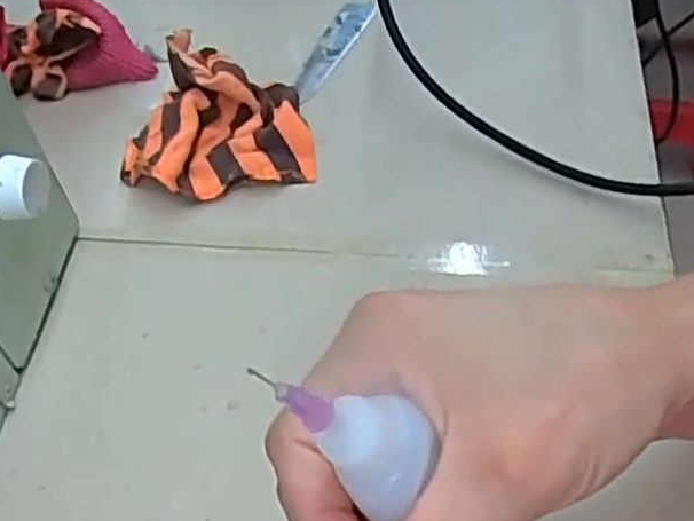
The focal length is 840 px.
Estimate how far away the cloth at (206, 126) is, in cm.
44.3
